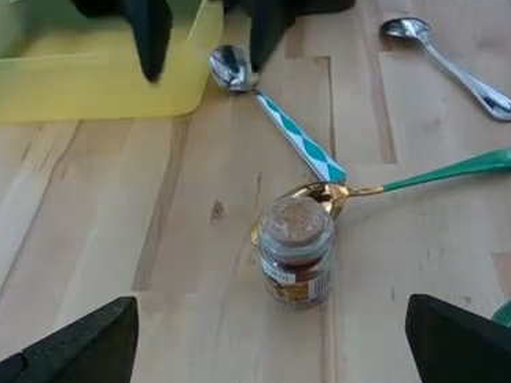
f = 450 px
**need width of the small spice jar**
0.037 metres

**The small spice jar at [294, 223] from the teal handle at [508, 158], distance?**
0.175 metres

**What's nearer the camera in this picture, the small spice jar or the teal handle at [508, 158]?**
The small spice jar

